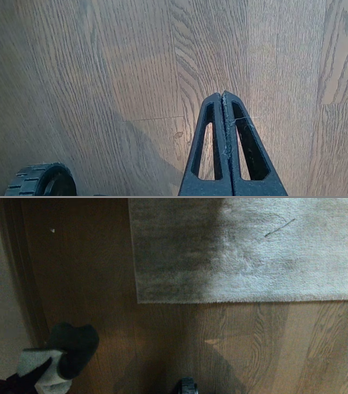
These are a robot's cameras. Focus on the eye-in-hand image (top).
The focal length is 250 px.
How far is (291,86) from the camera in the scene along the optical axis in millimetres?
428

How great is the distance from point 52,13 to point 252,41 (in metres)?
0.329

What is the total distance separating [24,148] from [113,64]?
10.57 inches

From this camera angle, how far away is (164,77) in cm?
45.2

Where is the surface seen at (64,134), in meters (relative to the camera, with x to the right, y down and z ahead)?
(-0.215, 0.074, 0.519)

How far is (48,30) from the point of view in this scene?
44.7 cm

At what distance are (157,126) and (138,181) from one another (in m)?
0.142

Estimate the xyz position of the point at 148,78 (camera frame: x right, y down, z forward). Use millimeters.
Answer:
(-44, -35, 456)

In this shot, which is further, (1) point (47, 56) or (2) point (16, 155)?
(2) point (16, 155)

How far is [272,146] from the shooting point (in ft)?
1.550

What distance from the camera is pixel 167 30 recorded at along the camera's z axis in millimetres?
424

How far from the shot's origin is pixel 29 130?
1.718 ft

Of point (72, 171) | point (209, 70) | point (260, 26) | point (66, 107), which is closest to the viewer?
point (260, 26)

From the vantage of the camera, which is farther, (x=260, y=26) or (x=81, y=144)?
(x=81, y=144)

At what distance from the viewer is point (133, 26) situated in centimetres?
42.9

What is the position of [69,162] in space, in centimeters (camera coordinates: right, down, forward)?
(-21.5, 13.5, 54.2)

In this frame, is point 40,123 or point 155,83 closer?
point 155,83

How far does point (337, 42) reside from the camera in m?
0.394

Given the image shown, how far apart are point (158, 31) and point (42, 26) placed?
7.54 inches

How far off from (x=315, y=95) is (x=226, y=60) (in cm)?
17.5

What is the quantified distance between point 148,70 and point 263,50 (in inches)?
7.91

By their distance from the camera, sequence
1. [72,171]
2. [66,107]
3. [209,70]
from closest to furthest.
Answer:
[209,70], [66,107], [72,171]

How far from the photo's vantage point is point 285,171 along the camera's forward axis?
489mm
